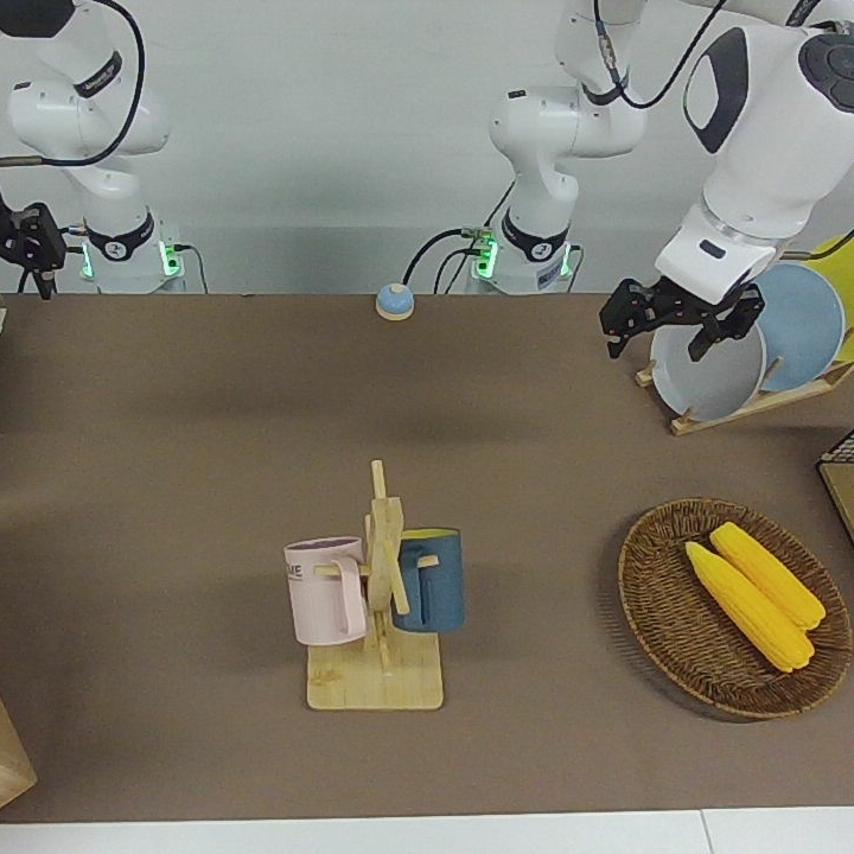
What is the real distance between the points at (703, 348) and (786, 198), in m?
0.243
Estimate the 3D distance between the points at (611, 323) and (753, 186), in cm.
20.2
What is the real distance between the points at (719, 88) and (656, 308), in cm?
21.4
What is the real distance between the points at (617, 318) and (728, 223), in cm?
15.4
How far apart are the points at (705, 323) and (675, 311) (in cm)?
4.2
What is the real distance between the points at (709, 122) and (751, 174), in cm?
6.7
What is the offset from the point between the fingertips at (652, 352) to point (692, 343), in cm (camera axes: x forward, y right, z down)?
-0.3, 4.3, -1.0
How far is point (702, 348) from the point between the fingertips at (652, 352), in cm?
5.1
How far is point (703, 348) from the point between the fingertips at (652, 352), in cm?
5.2
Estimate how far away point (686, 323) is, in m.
0.762
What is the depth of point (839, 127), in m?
0.529
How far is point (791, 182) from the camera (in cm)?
56.8
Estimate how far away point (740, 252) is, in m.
0.626
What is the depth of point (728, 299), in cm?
69.4
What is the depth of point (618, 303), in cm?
75.4
